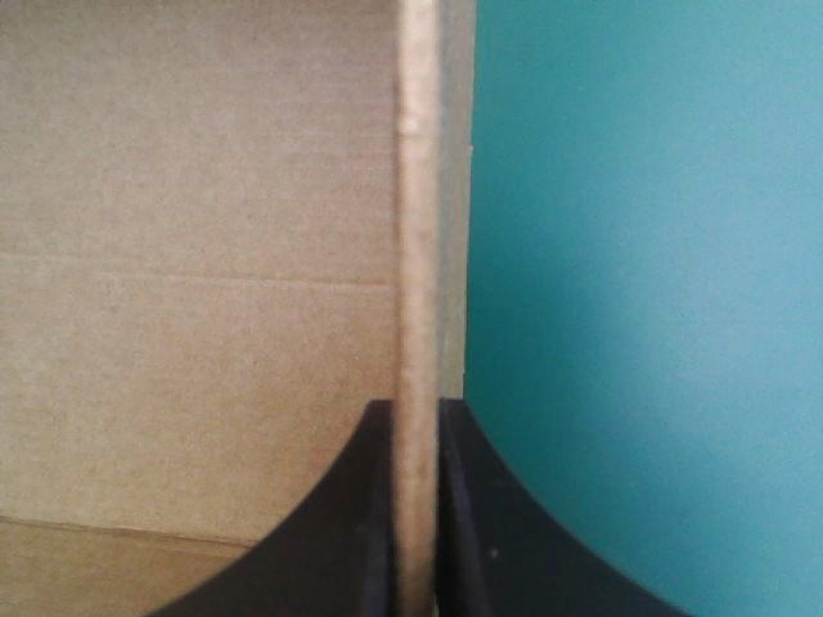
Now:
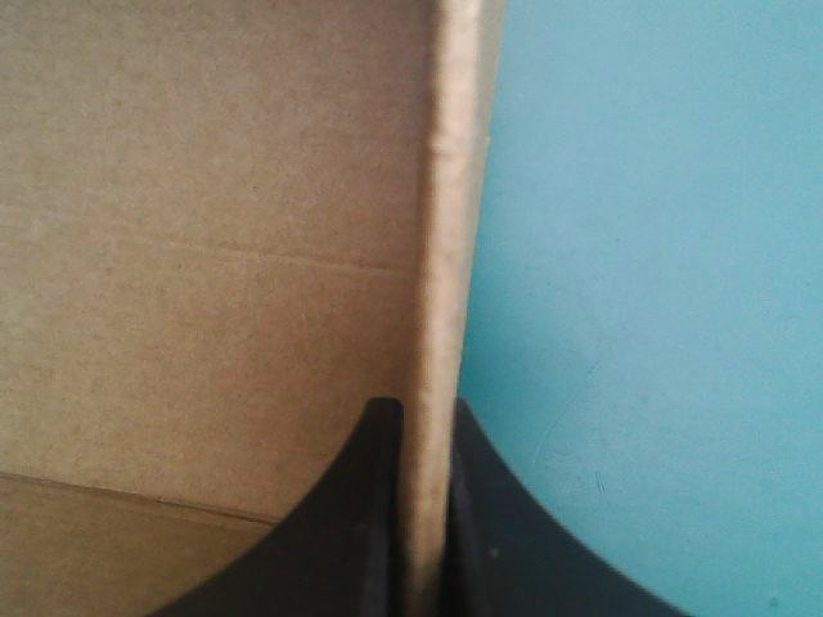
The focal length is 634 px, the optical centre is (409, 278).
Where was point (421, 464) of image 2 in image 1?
moved
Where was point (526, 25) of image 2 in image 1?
[616, 234]
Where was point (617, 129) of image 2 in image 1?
[693, 331]
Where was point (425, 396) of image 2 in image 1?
moved
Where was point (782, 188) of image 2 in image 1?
out of view
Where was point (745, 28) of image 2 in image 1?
out of view
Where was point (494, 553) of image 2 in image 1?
on the gripper
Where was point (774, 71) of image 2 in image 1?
out of view
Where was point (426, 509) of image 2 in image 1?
moved
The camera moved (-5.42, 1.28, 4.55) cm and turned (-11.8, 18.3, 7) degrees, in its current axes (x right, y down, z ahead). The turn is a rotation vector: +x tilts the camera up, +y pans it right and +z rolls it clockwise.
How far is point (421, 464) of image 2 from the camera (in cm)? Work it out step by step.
Match in image 1: it moved, so can't triangulate
Estimated depth ≈ 8.9 cm
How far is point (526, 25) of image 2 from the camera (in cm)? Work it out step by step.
Match in image 1: (616, 234)
Lens distortion: small
Corrected for the turn = (616, 234) rotated by (11.8, -18.3, -7) degrees = (395, 91)
Disparity in x = 395 - 526 = -131 px
Pixels from centre = 395 - 409 = -14 px
Depth = (focal length · move right - pixels from centre · move ahead) / disparity = (634 · (-5.42) - (-14) · 4.55) / (-131) = (-3436.28 - (-63.7)) / (-131) = -3372.58 / (-131) = 25.7 cm
